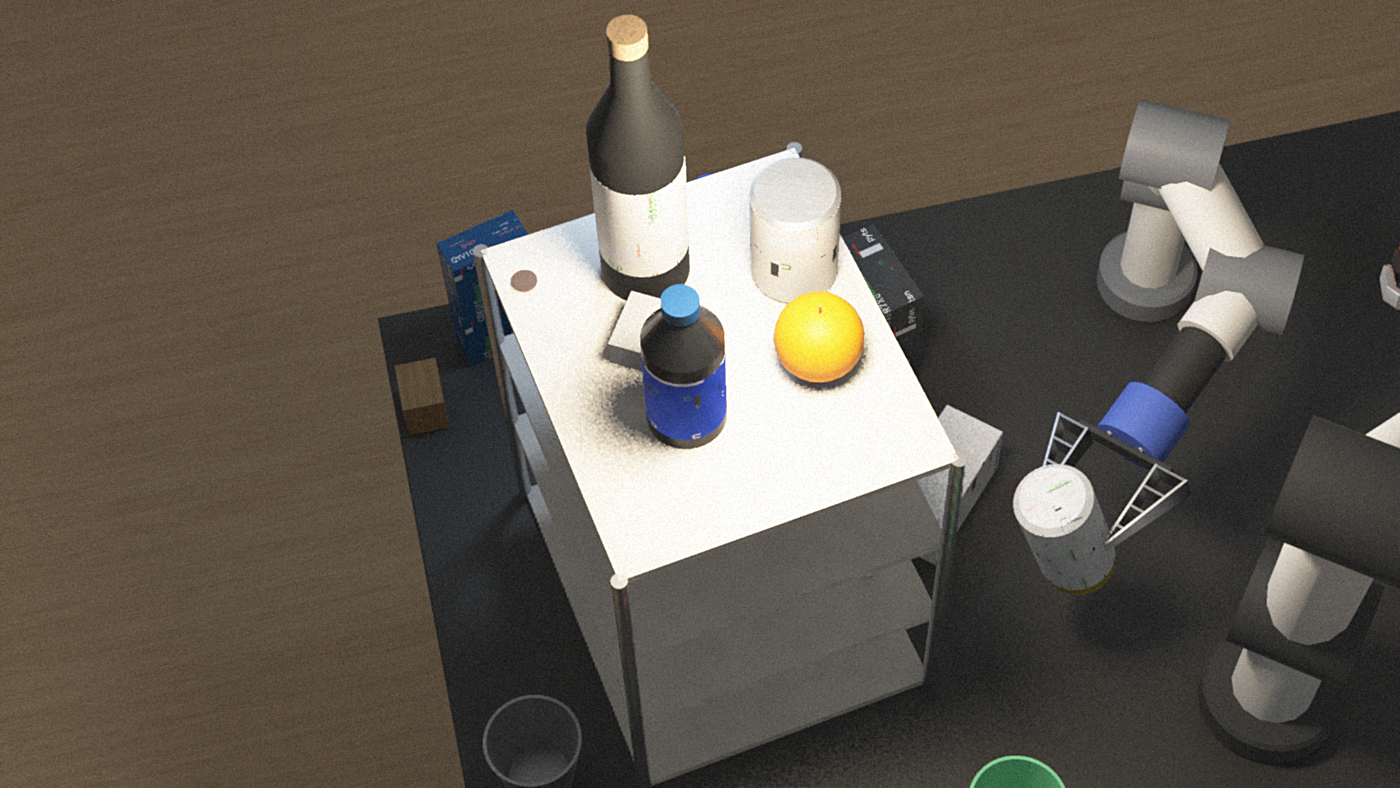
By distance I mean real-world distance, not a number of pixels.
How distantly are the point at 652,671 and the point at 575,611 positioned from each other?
206 mm

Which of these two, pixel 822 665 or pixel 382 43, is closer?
pixel 822 665

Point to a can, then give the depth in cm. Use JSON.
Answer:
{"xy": [794, 228], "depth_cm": 180.2}

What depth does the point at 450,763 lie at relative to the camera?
10.332 ft

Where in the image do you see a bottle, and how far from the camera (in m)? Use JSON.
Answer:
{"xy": [684, 370], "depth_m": 1.723}

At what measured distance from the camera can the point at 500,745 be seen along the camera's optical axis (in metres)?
2.091

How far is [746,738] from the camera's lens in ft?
6.973

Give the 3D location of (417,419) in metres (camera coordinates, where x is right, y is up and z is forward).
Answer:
(-0.289, -0.026, 2.304)

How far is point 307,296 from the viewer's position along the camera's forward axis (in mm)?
3581

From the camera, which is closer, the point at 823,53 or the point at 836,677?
the point at 836,677

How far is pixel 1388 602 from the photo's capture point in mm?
2194

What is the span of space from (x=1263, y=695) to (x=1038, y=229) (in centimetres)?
61.3

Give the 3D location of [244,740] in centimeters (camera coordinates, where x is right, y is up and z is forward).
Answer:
(-64.1, -48.8, 317.6)

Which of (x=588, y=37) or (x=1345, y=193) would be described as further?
(x=588, y=37)

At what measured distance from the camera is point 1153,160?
2.057 m

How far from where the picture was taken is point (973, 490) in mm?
2226

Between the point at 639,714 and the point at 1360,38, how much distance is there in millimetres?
2358

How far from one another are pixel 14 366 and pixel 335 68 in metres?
0.748

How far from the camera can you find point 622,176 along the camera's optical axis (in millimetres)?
1751
